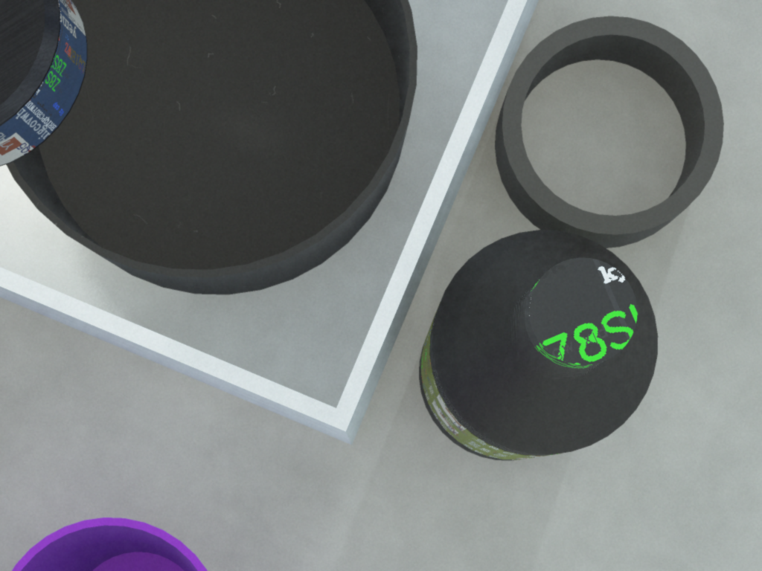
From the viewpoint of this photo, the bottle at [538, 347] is 21 inches away.
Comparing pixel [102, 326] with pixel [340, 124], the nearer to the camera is pixel [102, 326].
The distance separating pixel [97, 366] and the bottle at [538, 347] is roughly 13 inches.
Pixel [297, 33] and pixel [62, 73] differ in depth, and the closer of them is pixel [62, 73].
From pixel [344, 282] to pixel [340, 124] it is 3 inches.
